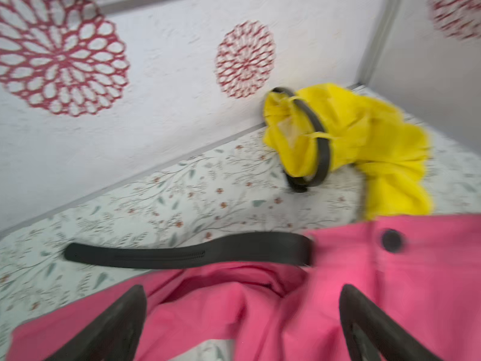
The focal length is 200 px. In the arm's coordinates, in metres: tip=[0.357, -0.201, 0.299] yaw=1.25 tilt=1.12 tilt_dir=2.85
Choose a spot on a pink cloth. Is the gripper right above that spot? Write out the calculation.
Pink cloth: at (244, 313)
Going straight down, the gripper lands at: (258, 329)
Error right in the image ≈ -0.021 m
Error up in the image ≈ 0.019 m
Image right, in the arm's axes = (cos(yaw), sin(yaw)) = (cos(1.25), sin(1.25)) = (0.315, 0.949)
Image up, in the arm's axes = (-sin(yaw), cos(yaw)) = (-0.949, 0.315)
Move = error right × image right + error up × image up = -0.021 × (0.315, 0.949) + 0.019 × (-0.949, 0.315) = (-0.025, -0.014) m
Target = tip + move = (0.357, -0.201) + (-0.025, -0.014) = (0.332, -0.215) m
Distance to move = √((-0.025)² + (-0.014)²) = 0.029 m
Lined up (within 0.02 m)? 0.029 ≥ 0.02, so no
